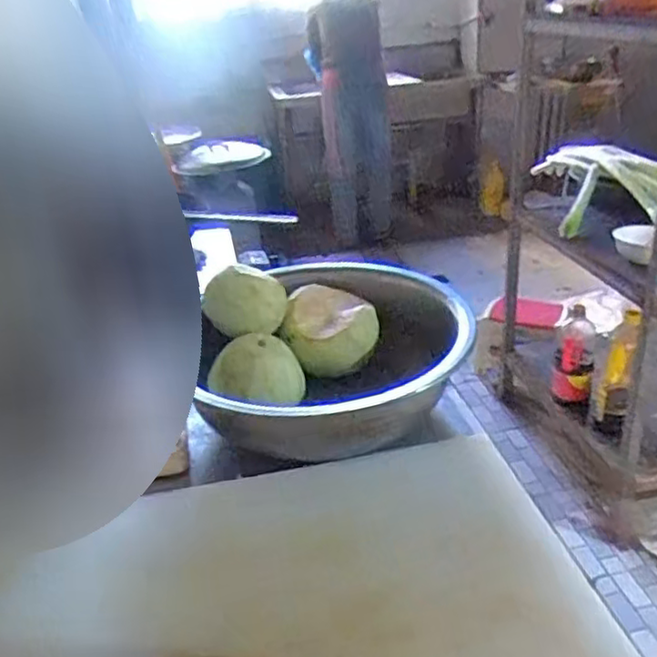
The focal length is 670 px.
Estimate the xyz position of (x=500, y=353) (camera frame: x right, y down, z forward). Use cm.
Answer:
(53.4, 7.7, 208.8)

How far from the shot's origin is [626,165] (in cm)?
171.9

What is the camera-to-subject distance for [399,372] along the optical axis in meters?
0.943

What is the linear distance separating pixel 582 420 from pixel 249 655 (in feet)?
4.469

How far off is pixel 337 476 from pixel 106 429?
0.893 feet

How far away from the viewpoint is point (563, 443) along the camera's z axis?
1.925m

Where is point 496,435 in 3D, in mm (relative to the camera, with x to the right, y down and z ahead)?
(501, 319, 2011)

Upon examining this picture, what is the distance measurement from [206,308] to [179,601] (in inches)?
14.79

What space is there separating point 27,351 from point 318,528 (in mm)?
363

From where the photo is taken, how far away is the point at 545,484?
1.805m

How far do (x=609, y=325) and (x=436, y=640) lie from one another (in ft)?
7.670

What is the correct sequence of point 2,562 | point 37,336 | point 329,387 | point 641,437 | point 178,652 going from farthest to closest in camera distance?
1. point 641,437
2. point 329,387
3. point 37,336
4. point 2,562
5. point 178,652

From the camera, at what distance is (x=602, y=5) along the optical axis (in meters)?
1.346

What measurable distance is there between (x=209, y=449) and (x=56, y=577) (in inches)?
9.59

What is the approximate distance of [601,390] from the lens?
171.9 centimetres

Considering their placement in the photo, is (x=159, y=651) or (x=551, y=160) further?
(x=551, y=160)

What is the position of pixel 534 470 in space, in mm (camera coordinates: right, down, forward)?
(565, 390, 1848)

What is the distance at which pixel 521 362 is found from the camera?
2.084 m

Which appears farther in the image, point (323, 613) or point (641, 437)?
point (641, 437)

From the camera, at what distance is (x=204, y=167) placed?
8.836ft

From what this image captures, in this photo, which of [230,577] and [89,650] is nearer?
[89,650]

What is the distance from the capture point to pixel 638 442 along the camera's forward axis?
1.589 meters

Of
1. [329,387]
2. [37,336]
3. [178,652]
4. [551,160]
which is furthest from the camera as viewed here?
[551,160]
